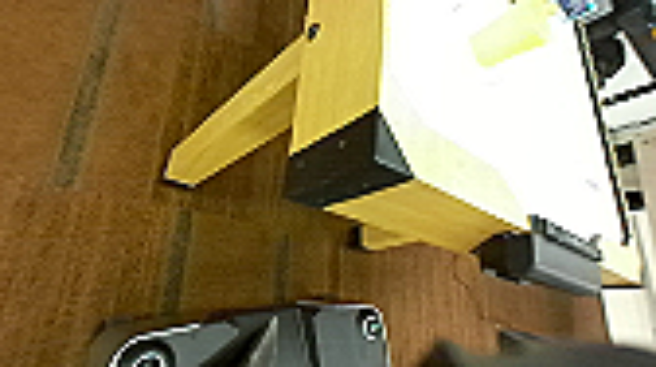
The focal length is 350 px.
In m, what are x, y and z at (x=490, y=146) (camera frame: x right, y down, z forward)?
(0.216, -0.050, 0.472)

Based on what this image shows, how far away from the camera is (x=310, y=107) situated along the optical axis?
406mm

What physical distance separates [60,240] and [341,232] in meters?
0.824

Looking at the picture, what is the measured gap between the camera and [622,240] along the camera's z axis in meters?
0.744

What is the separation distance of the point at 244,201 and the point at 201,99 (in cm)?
34.1

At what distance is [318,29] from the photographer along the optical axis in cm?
45.5

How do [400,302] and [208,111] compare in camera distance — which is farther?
[400,302]

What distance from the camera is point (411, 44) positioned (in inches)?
16.12

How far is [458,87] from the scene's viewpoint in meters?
0.458

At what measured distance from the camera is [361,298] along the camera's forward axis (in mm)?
1277

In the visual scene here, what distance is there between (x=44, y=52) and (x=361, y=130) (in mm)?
955

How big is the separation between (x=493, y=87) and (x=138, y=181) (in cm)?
85.1

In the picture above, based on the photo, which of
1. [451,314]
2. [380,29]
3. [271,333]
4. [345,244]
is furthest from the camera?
[451,314]

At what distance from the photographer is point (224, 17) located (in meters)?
1.231

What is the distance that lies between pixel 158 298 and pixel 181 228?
0.184 m

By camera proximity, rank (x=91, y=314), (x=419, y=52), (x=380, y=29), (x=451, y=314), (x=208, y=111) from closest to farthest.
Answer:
(x=380, y=29) < (x=419, y=52) < (x=91, y=314) < (x=208, y=111) < (x=451, y=314)

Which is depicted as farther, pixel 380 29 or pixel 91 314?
pixel 91 314

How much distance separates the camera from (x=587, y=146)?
2.550 feet

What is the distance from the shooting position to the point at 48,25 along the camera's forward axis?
0.892 m

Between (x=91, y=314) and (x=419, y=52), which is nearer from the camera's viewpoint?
(x=419, y=52)

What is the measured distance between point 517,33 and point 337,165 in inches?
12.59

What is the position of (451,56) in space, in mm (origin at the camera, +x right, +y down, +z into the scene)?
(163, -168, 467)

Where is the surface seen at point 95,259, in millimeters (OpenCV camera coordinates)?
(-542, 178, 827)
